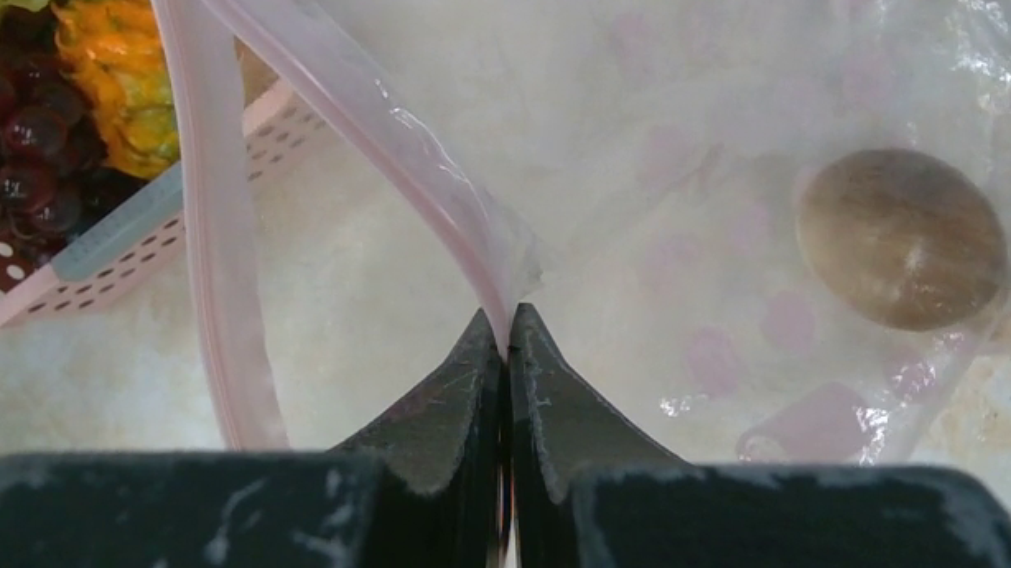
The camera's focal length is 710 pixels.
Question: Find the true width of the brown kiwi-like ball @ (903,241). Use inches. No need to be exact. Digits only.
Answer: 3

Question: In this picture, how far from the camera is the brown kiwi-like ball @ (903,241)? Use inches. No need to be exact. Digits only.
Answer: 12

